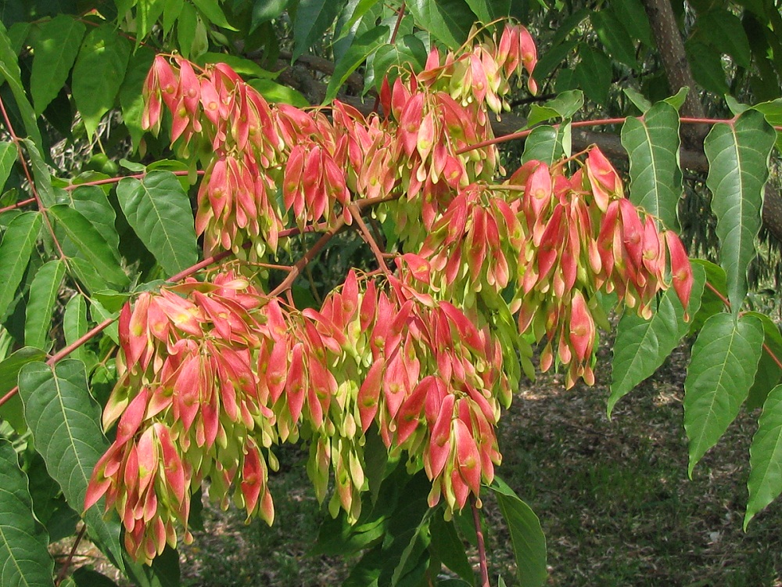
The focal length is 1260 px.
(1) Please report the distance between the lens and the green leaflet at (69, 437). Report lengths in inches. No need to be exact.
Solution: 27 in
(2) Please report the distance between the lens and the drooping seed cluster at (378, 321). Report lengths in inches. No need to be exact.
Solution: 26 in
(3) Please report the distance between the lens and the spot at pixel (271, 393). Report lengths in inches. No need to be exact.
Solution: 26 in
(4) Please report the distance between the lens and the spot at pixel (426, 276). Report lengths in inches. No need to be exact.
Solution: 27 in
(5) Please report the distance between the lens and the spot at pixel (578, 330). Report lengths in inches. No need to be exact.
Solution: 26 in
(6) Please report the distance between the lens and the spot at pixel (729, 149). Report lengths in inches. No need to be exact.
Solution: 28 in
(7) Checking: how far is the spot at pixel (578, 330) from the green leaflet at (69, 437), in inches? No need to be exact.
Solution: 11 in
